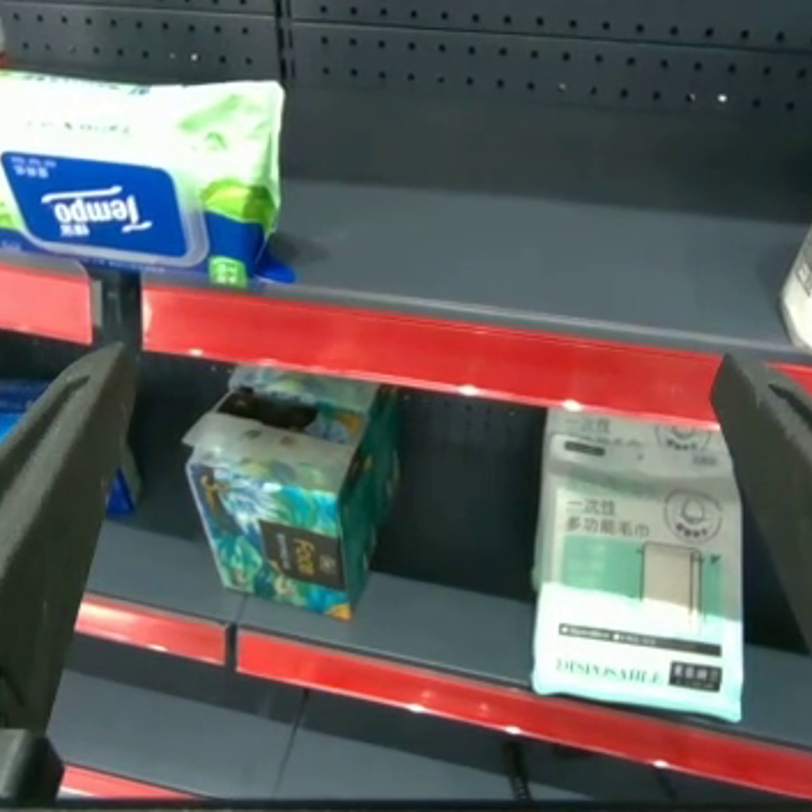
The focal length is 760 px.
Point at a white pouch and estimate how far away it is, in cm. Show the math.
Location: (638, 560)
Edges: (535, 560), (742, 571)
Apparent size = √((742 − 535)² + (571 − 560)²) = 207 px
True size ≈ 16.8 cm
Depth = focal length × true size ÷ apparent size = 760 × 16.8 ÷ 207 = 61.7 cm
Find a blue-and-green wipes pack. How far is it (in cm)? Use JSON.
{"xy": [106, 169], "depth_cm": 35.9}
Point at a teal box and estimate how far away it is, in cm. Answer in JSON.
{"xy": [293, 493], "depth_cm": 55.9}
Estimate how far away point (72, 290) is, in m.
0.413
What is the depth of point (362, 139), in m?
0.540
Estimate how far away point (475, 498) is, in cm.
76.7
